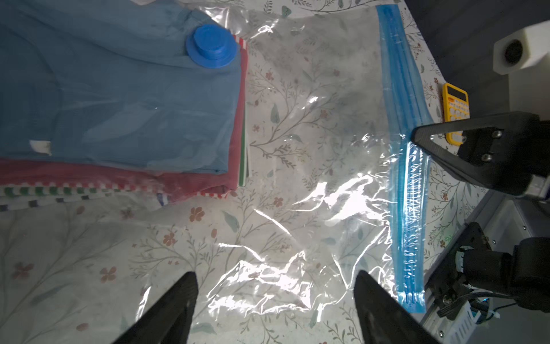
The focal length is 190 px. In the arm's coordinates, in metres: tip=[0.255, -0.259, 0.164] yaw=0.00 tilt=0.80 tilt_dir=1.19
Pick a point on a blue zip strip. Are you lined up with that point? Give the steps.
Blue zip strip: pixel (402, 81)
Spot straight below the gripper: (229, 248)
Error right in the image: about 0.157 m
Error up in the image: about 0.167 m
Image right, in the arm's axes = (cos(yaw), sin(yaw)) = (cos(0.00), sin(0.00)) = (1.000, 0.000)
Image up, in the arm's axes = (-sin(yaw), cos(yaw)) = (0.000, 1.000)
Move = error right * image right + error up * image up = 0.157 * (1.000, 0.000) + 0.167 * (0.000, 1.000) = (0.157, 0.167) m
Goal = tip + move = (0.255, -0.259) + (0.157, 0.167) = (0.412, -0.092) m
Length of the move = sqrt(0.157^2 + 0.167^2) = 0.229 m
Lined up (within 0.02 m)? 0.229 >= 0.02, so no
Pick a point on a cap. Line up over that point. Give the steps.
Cap: pixel (210, 46)
Spot straight below the gripper: (229, 248)
Error right in the image: about -0.042 m
Error up in the image: about 0.192 m
Image right, in the arm's axes = (cos(yaw), sin(yaw)) = (cos(0.00), sin(0.00)) = (1.000, 0.000)
Image up, in the arm's axes = (-sin(yaw), cos(yaw)) = (0.000, 1.000)
Move = error right * image right + error up * image up = -0.042 * (1.000, 0.000) + 0.192 * (0.000, 1.000) = (-0.042, 0.192) m
Goal = tip + move = (0.255, -0.259) + (-0.042, 0.192) = (0.213, -0.067) m
Length of the move = sqrt((-0.042)^2 + 0.192^2) = 0.197 m
Lined up before moving (within 0.02 m)? 0.197 >= 0.02, so no
